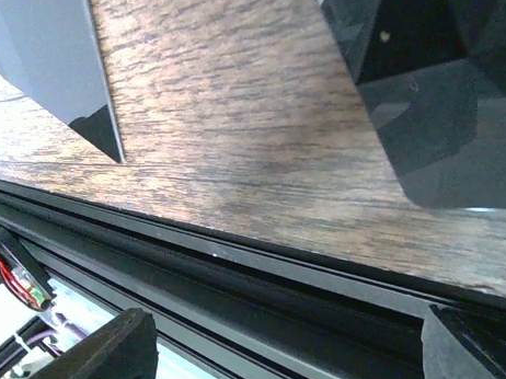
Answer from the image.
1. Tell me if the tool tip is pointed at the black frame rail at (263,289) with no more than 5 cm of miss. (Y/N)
Y.
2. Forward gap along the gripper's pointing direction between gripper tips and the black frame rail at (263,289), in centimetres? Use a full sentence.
The forward offset of the black frame rail at (263,289) from the gripper's fingertips along the gripper's pointing direction is 4.8 cm.
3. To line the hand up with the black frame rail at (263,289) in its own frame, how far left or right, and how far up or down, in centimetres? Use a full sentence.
It's 0.9 cm left and 2.7 cm down in the gripper's frame.
